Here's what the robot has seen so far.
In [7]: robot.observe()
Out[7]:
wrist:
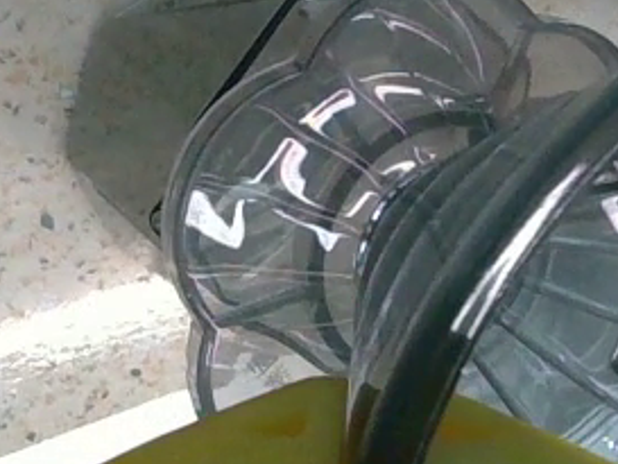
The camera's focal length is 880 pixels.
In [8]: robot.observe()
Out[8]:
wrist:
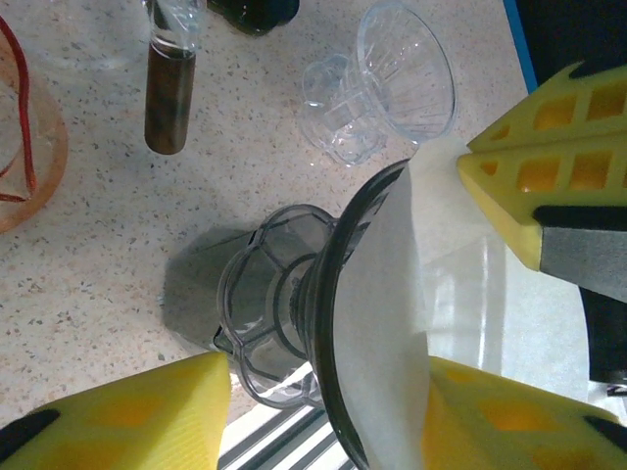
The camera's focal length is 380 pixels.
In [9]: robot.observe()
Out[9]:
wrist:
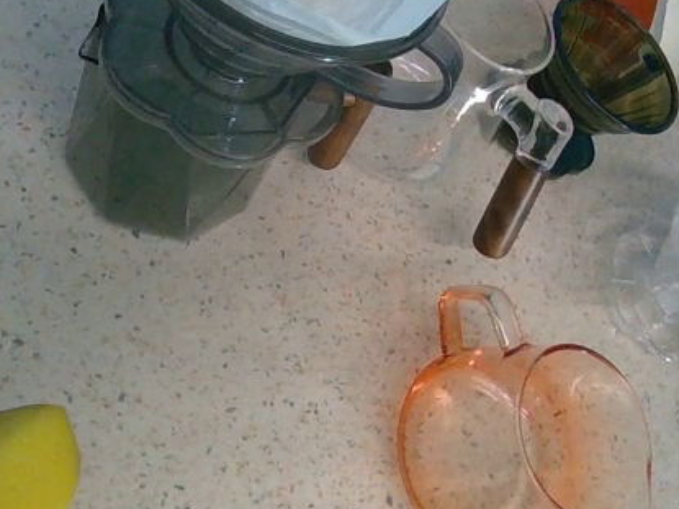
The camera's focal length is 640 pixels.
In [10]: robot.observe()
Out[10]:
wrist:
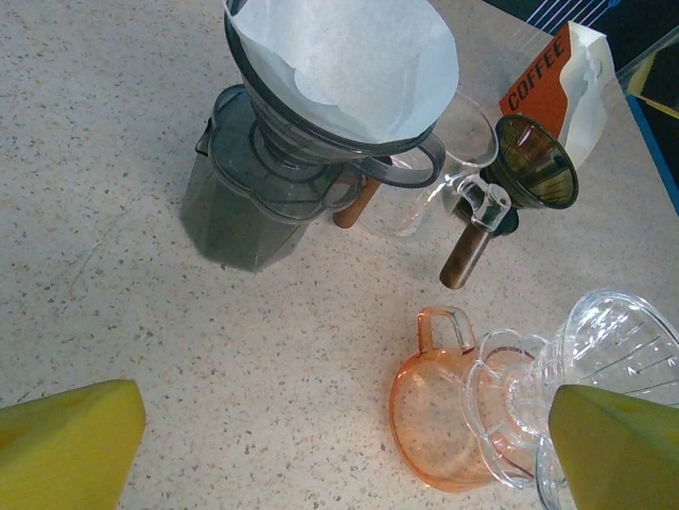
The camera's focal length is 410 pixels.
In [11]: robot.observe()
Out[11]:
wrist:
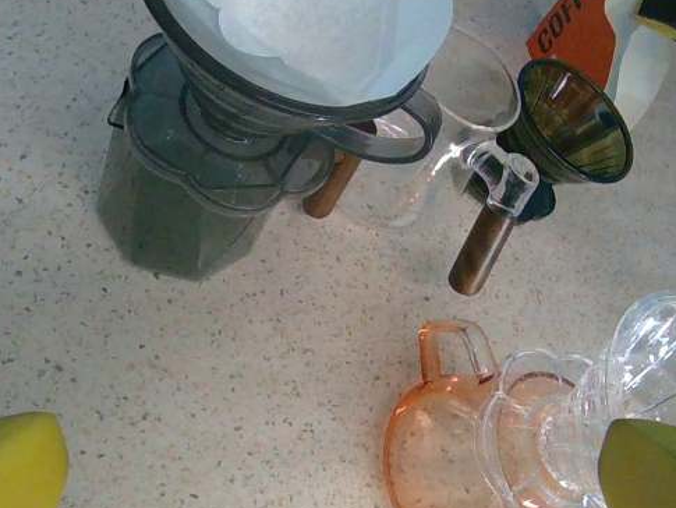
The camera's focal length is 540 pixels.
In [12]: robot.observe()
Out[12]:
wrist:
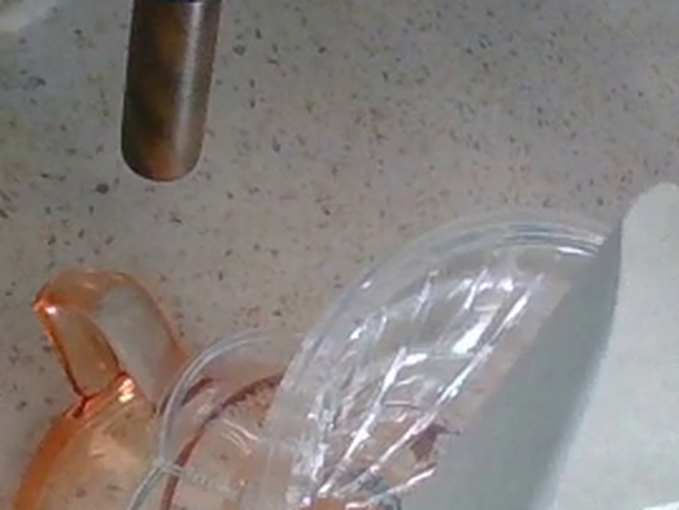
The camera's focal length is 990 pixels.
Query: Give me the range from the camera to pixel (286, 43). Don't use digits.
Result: Thirty-four centimetres
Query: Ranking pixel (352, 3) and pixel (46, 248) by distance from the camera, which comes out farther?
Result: Pixel (352, 3)
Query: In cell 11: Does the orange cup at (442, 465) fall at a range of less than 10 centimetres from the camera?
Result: No
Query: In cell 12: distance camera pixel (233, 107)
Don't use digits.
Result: Thirty-three centimetres
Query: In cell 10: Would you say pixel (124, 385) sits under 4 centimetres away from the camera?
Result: No
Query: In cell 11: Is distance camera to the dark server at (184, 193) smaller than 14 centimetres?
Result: No
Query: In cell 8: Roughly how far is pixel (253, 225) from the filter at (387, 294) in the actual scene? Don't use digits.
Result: Twenty centimetres
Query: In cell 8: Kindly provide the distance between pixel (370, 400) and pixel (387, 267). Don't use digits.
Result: Three centimetres
